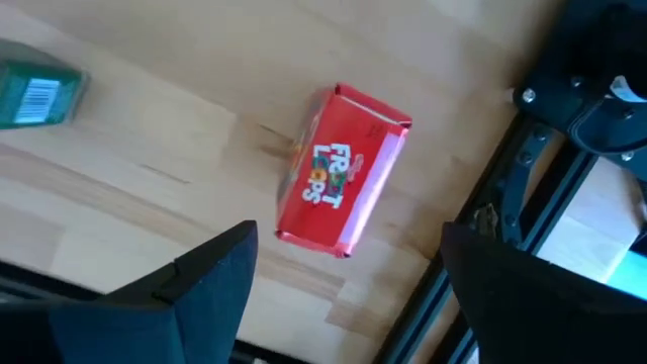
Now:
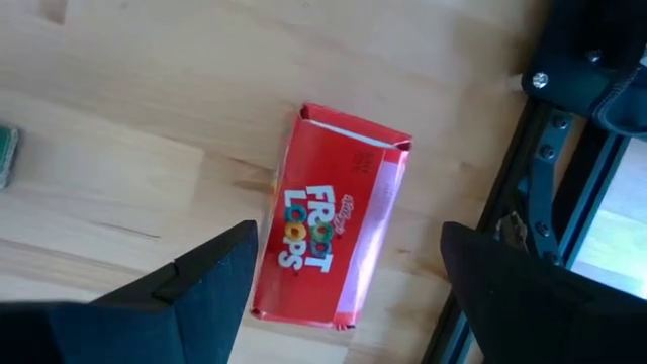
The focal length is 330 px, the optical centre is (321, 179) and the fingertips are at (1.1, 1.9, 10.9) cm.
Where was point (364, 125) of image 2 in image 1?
[379, 105]
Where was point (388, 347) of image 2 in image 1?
[368, 308]
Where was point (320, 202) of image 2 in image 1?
[339, 156]
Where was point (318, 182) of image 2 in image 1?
[340, 141]
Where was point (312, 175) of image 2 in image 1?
[337, 136]
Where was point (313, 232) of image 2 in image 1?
[331, 177]
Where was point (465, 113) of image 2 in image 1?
[462, 115]
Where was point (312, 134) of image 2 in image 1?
[341, 106]
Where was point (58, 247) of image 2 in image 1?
[103, 179]
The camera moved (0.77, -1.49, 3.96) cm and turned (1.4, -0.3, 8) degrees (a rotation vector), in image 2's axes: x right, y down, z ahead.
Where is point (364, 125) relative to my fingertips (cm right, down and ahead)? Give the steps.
Match in image 1: (379, 105)
Lens distortion: small
Corrected for the turn = (379, 105) rotated by (-1.4, 0.3, -8) degrees = (370, 106)
Parallax in y = 106 − 125 = -19 px
Pixels from centre = 106 − 179 = -73 px
Depth = (focal length × move down − pixels from centre × move ahead) / parallax = (330 × (-1.49) − (-73) × 3.96) / (-19) = (-491.7 − (-289.08)) / (-19) = -202.62 / (-19) = 10.7 cm
Right of the camera = (x − centre x) × depth / focal length = (364 − 321) × 10.7 / 330 = 1.4 cm
Down from the camera = (y − centre y) × depth / focal length = (125 − 179) × 10.7 / 330 = -1.8 cm
From the fingertips = (right, down, depth) − fingertips = (1.4, -1.8, 10.7) − (1.1, 1.9, 10.9) = (0.3, -3.7, -0.2) cm
Would closing now pinch that exact spot? no
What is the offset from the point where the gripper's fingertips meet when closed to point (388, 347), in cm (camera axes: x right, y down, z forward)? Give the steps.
Match in image 1: (368, 308)
Lens distortion: small
Corrected for the turn = (368, 308) rotated by (-1.4, 0.3, -8) degrees = (388, 309)
Parallax in y = 309 − 347 = -38 px
Pixels from centre = 309 − 179 = 130 px
Depth = (focal length × move down − pixels from centre × move ahead) / parallax = (330 × (-1.49) − 130 × 3.96) / (-38) = (-491.7 − 514.8) / (-38) = -1006.5 / (-38) = 26.5 cm
Right of the camera = (x − centre x) × depth / focal length = (388 − 321) × 26.5 / 330 = 5.4 cm
Down from the camera = (y − centre y) × depth / focal length = (347 − 179) × 26.5 / 330 = 13.5 cm
From the fingertips = (right, down, depth) − fingertips = (5.4, 13.5, 26.5) − (1.1, 1.9, 10.9) = (4.3, 11.6, 15.6) cm
Would closing now pinch that exact spot? no
